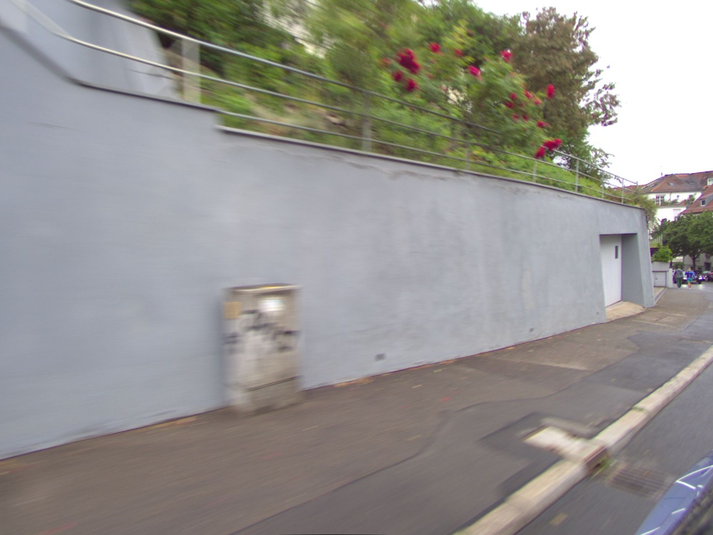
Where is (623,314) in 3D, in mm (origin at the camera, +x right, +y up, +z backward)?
(7450, -1272, -12800)

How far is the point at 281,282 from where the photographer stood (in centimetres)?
446

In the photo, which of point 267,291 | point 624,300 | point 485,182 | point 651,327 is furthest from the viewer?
point 624,300

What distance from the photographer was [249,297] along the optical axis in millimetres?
3819

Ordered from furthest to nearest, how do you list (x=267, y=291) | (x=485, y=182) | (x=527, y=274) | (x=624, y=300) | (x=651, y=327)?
(x=624, y=300)
(x=651, y=327)
(x=527, y=274)
(x=485, y=182)
(x=267, y=291)

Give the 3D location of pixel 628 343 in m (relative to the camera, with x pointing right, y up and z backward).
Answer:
(4.81, -1.29, -8.12)

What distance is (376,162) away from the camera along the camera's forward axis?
561 centimetres

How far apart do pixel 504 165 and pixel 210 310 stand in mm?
7376

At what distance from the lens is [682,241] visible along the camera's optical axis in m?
69.8

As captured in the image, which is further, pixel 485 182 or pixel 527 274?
pixel 527 274

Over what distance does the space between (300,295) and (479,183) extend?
3.99m

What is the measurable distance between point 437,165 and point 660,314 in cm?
1037

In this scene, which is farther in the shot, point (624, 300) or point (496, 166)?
point (624, 300)

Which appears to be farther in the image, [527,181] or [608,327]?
[608,327]

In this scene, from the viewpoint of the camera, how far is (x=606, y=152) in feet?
55.0

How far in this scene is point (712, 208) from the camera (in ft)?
227

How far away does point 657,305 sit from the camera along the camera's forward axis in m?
15.8

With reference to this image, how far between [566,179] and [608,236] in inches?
162

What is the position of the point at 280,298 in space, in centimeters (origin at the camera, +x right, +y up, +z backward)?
(-71, -28, -404)

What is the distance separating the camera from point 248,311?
3829 millimetres

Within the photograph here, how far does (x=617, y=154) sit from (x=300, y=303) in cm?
1621

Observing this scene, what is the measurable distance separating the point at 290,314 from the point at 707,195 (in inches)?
3666

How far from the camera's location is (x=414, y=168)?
6.17 m
